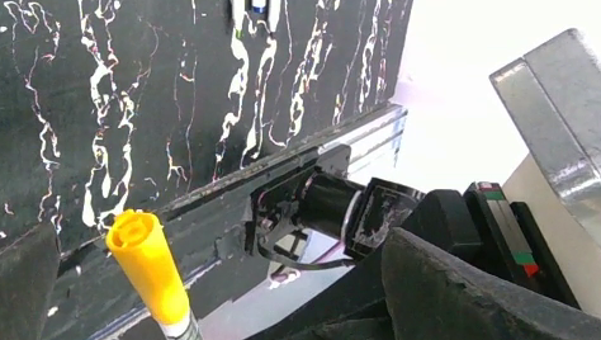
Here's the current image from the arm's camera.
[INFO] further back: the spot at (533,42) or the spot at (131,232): spot at (533,42)
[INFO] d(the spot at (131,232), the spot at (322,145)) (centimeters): 48.6
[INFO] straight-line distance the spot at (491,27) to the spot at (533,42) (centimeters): 5.2
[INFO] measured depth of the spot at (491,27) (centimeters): 72.3
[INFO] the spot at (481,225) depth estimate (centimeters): 17.8
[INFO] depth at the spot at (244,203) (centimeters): 49.6
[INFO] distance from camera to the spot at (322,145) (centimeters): 60.3
